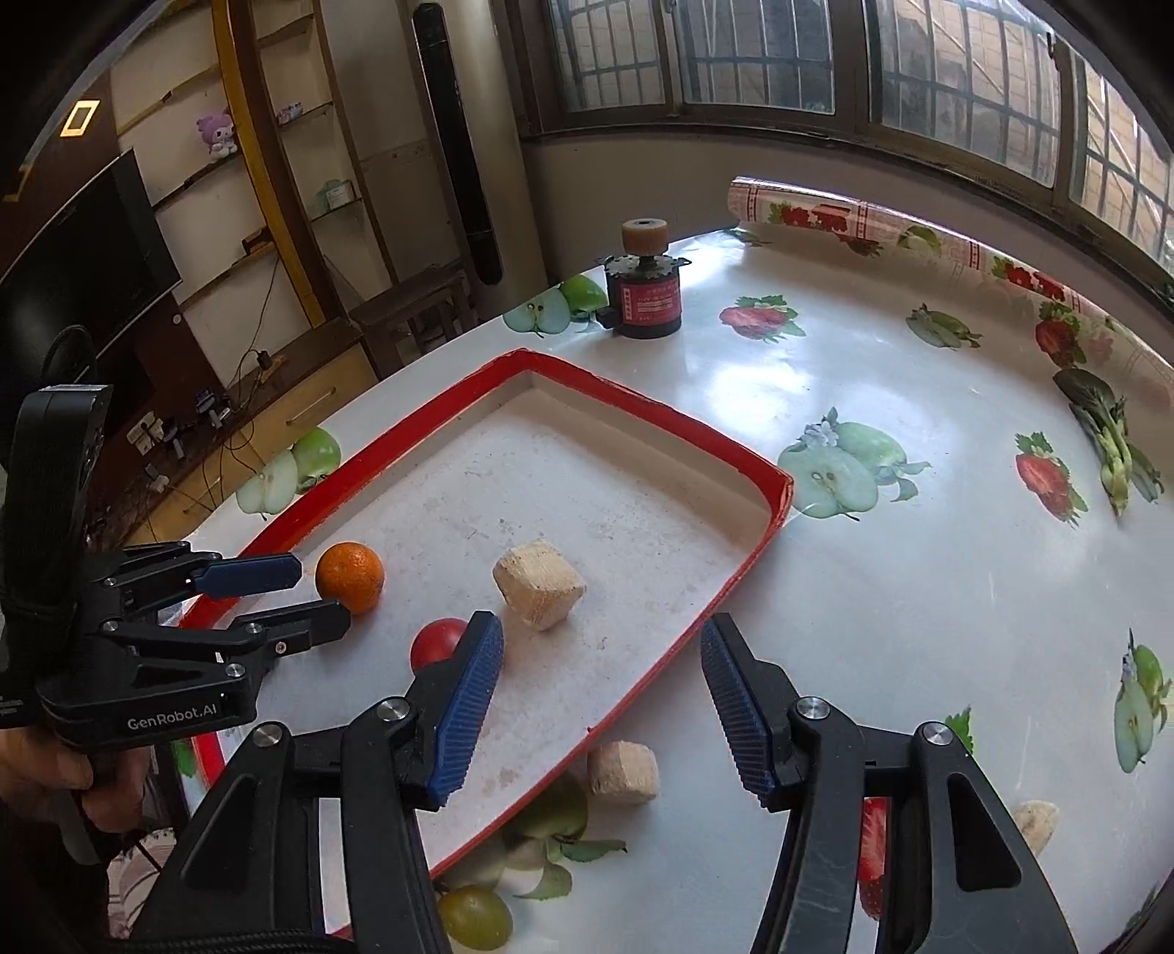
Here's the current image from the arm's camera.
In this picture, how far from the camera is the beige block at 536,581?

The depth is 0.173 meters.

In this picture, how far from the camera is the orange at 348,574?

The depth is 0.186 meters.

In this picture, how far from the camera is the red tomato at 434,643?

The depth is 0.160 meters.

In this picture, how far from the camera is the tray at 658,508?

The depth is 0.222 meters.

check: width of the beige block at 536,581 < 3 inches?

yep

